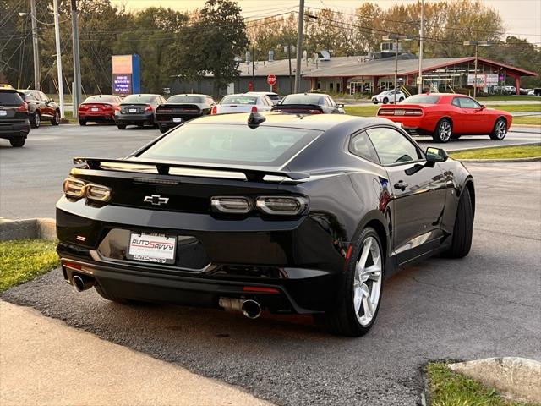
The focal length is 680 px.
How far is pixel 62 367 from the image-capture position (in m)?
4.04

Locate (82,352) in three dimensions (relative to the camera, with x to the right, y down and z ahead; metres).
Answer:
(-1.19, 0.94, 4.28)

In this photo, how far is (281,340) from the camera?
453 centimetres

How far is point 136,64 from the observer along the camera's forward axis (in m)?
46.4

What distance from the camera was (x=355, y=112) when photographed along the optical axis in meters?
43.5

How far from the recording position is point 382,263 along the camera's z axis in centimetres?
493

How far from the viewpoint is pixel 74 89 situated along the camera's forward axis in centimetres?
3772

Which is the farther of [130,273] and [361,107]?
[361,107]

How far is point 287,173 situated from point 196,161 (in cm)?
97

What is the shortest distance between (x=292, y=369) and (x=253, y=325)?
2.78 ft

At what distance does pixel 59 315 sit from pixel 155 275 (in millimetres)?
1266

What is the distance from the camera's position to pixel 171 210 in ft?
13.7

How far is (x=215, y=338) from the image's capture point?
14.9 feet

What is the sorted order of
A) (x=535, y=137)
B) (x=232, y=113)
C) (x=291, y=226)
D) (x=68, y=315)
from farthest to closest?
(x=535, y=137) → (x=232, y=113) → (x=68, y=315) → (x=291, y=226)

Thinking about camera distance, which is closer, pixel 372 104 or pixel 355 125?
pixel 355 125

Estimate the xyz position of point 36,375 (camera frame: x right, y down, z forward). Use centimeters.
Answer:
(-136, 100, 394)

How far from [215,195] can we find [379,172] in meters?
1.59

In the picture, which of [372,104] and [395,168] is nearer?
[395,168]

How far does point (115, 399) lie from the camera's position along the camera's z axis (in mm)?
3607

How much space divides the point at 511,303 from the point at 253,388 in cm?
268

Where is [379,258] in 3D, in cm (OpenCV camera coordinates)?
(79, 40, 487)

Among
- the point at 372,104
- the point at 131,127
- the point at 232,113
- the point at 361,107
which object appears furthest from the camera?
the point at 372,104

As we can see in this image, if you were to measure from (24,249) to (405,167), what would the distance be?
3.80 meters
